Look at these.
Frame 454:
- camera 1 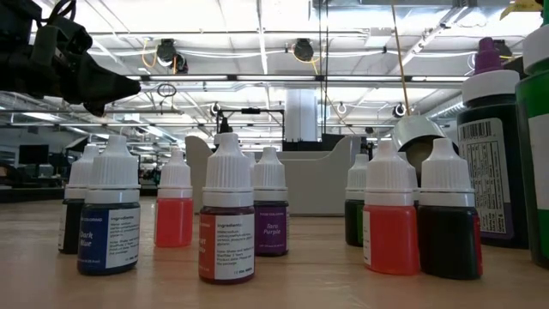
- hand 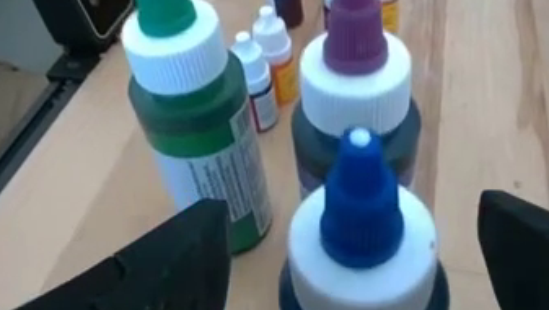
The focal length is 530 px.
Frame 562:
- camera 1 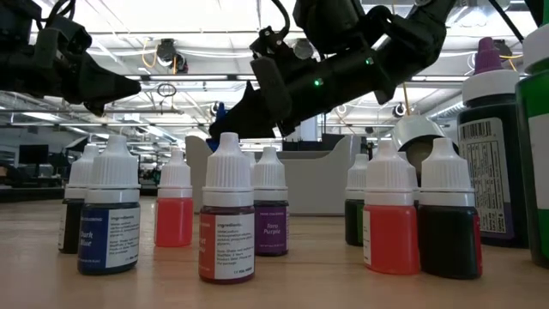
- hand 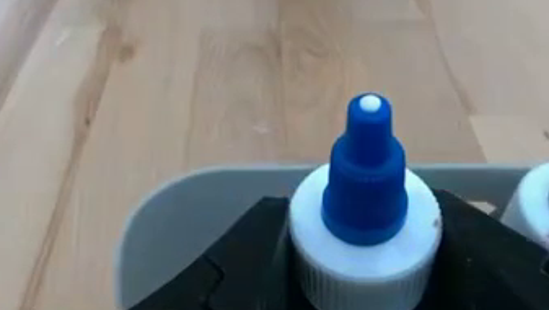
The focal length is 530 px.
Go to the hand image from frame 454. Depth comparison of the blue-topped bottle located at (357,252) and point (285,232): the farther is point (285,232).
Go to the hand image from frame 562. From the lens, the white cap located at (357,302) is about 88 millimeters away.
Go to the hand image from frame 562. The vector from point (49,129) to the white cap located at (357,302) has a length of 209 millimeters.
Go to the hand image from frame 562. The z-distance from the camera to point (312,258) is 88 millimeters.
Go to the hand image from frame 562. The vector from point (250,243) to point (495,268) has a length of 35 millimeters.
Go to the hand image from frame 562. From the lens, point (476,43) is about 308 millimeters away.
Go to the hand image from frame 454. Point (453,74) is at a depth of 255 millimeters.
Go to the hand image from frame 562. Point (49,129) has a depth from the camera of 256 millimeters.
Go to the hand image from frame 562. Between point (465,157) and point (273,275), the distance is 192 millimeters.
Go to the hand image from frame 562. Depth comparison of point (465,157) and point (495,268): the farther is point (465,157).
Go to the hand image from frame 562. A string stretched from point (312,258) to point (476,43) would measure 263 millimeters.
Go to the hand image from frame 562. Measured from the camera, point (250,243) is 81 millimeters away.
